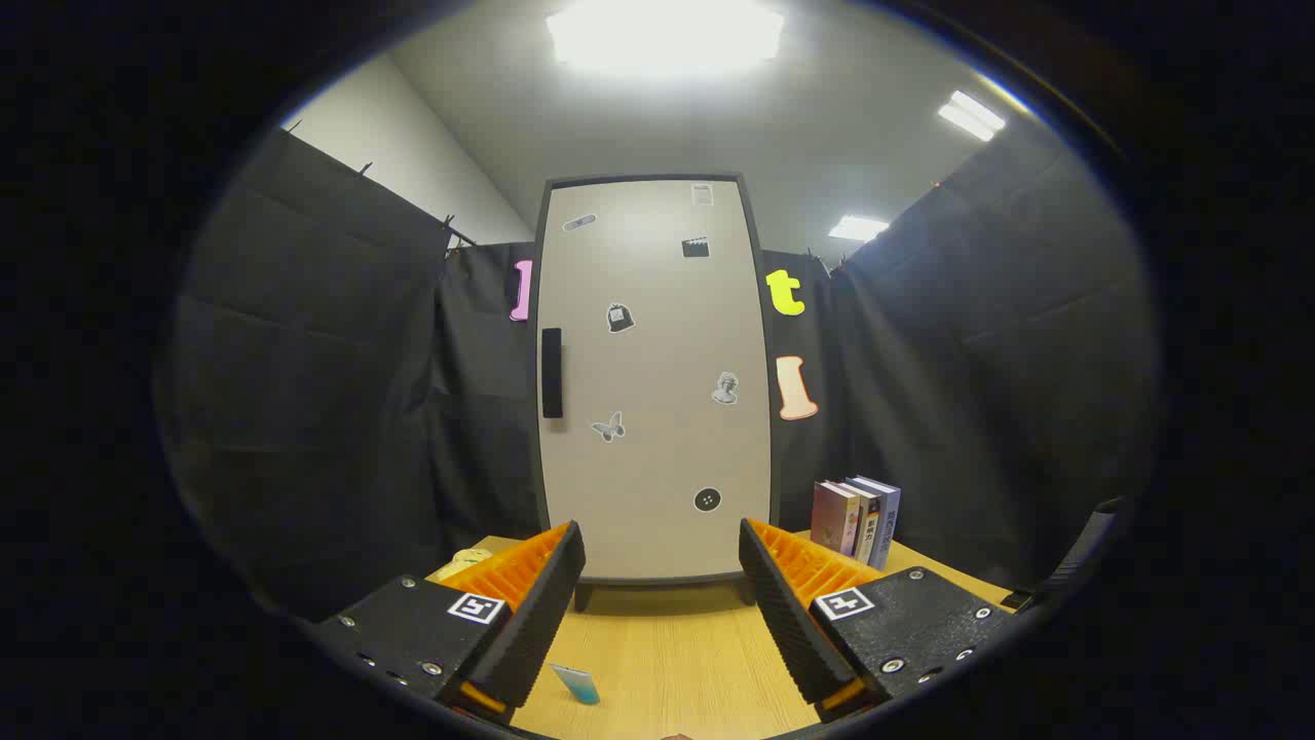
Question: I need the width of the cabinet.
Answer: around 33.6 centimeters

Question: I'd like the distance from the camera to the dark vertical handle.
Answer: around 45.8 centimeters

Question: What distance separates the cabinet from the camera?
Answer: around 47.5 centimeters

